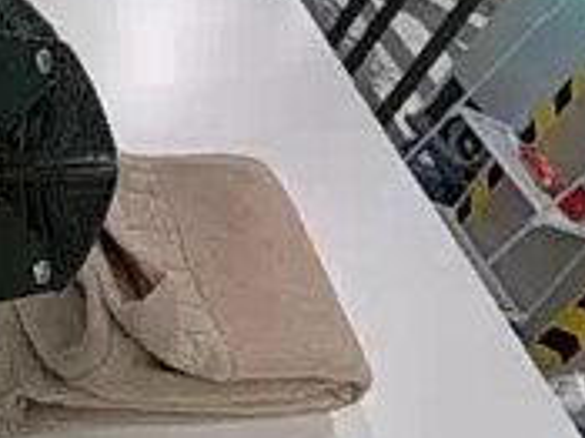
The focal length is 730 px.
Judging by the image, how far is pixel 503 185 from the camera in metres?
2.613

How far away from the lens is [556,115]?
8.126 ft

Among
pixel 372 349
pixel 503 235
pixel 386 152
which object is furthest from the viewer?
pixel 503 235

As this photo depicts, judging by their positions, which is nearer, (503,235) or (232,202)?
(232,202)

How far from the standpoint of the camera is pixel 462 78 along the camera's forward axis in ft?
9.377

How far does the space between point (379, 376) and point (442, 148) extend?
8.135ft

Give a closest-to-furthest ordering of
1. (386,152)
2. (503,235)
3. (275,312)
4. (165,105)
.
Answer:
(275,312) → (165,105) → (386,152) → (503,235)

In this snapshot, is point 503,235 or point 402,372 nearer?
point 402,372

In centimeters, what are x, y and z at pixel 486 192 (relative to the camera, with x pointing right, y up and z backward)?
(72.8, 10.0, -266.8)

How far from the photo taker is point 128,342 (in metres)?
0.364

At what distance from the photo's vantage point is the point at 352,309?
532 mm

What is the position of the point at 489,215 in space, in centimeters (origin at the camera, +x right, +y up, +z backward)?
(73.1, 1.3, -263.9)

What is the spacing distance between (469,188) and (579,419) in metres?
0.975

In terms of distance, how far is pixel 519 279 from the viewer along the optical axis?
2.446m

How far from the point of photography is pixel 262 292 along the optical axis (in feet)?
1.399

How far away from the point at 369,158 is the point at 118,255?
395 millimetres

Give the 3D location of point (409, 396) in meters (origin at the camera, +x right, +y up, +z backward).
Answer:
(0.080, -0.119, -0.494)

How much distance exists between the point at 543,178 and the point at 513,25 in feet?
2.674

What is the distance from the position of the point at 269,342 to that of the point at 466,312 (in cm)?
26.5

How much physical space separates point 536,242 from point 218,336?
219.7 centimetres

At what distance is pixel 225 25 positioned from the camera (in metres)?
0.806

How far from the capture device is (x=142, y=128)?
0.566 metres

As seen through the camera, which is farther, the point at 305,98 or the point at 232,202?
the point at 305,98
